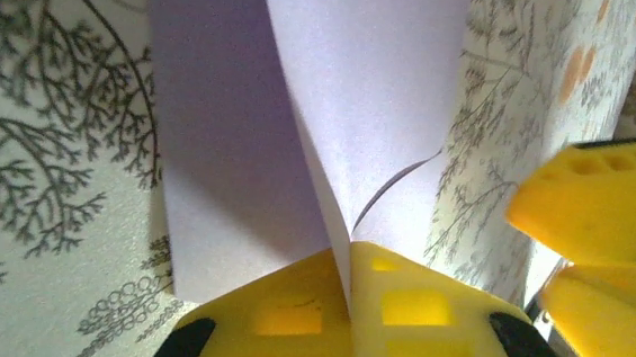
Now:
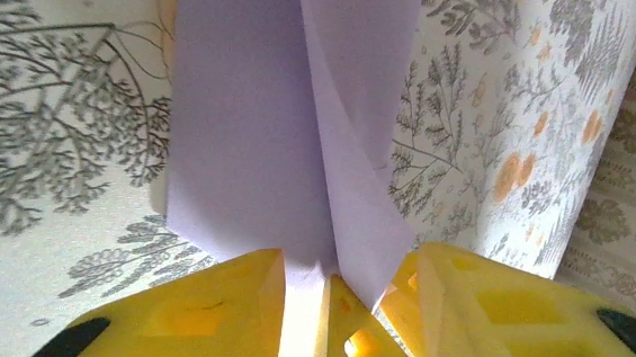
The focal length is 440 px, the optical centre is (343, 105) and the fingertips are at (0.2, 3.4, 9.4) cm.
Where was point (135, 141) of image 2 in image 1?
[131, 121]
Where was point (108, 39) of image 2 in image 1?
out of view
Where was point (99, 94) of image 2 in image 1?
[44, 53]
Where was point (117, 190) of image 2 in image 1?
[122, 200]
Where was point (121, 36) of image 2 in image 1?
out of view
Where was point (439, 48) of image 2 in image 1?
out of view
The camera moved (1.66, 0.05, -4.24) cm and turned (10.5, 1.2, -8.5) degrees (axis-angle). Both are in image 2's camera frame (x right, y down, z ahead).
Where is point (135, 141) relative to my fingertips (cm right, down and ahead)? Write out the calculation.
Same point in image 1: (131, 121)
Lens distortion: small
Corrected for the turn = (131, 121) rotated by (-10.5, -1.2, 8.5) degrees = (110, 170)
Disparity in y = 170 - 141 = 29 px
Pixels from centre = 170 - 105 = 65 px
Depth = (focal length · move down - pixels from centre · move ahead) / disparity = (440 · 0.05 - 65 · (-4.24)) / 29 = (22 - (-275.6)) / 29 = 297.6 / 29 = 10.3 cm
Right of the camera = (x - centre x) · depth / focal length = (135 - 343) · 10.3 / 440 = -4.9 cm
Down from the camera = (y - centre y) · depth / focal length = (141 - 105) · 10.3 / 440 = 0.8 cm
From the fingertips = (right, down, depth) - fingertips = (-4.9, 0.8, 10.3) - (0.2, 3.4, 9.4) = (-5.1, -2.6, 0.9) cm
Would closing now pinch that exact spot? no
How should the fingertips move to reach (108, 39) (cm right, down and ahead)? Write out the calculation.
Same point in image 1: out of view, so can't triangulate
Depth ≈ 9.3 cm
Right of the camera = (x - centre x) · depth / focal length = (108 - 343) · 9.3 / 440 = -5.0 cm
Down from the camera = (y - centre y) · depth / focal length = (39 - 105) · 9.3 / 440 = -1.4 cm
From the fingertips = (right, down, depth) - fingertips = (-5.0, -1.4, 9.3) - (0.2, 3.4, 9.4) = (-5.2, -4.8, -0.1) cm
Would closing now pinch that exact spot? no
